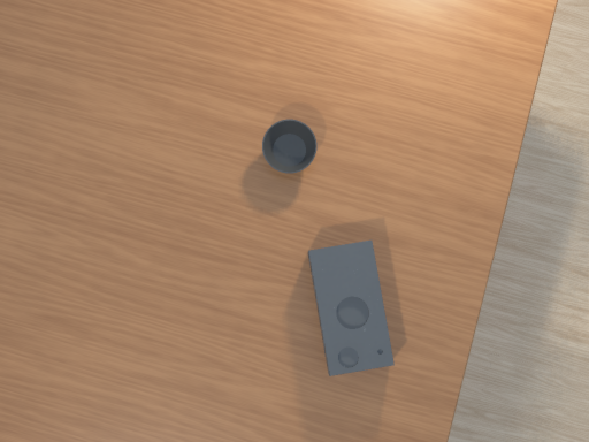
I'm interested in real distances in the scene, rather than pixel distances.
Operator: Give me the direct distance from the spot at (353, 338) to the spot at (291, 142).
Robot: ~25 centimetres
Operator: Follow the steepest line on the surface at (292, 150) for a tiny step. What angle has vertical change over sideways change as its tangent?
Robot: ~0 deg
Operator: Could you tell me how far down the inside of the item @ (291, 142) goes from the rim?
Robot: ~2 centimetres
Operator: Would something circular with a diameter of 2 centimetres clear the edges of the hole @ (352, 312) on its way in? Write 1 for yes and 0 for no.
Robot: 1
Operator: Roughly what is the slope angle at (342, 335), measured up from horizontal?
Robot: ~1 deg
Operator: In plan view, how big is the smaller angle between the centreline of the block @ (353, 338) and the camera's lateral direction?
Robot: ~80 deg
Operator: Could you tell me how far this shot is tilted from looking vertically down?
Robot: ~6 deg
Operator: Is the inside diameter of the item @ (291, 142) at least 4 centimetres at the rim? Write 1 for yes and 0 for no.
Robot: 1
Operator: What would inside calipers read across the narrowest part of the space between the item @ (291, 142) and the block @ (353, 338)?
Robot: ~9 centimetres
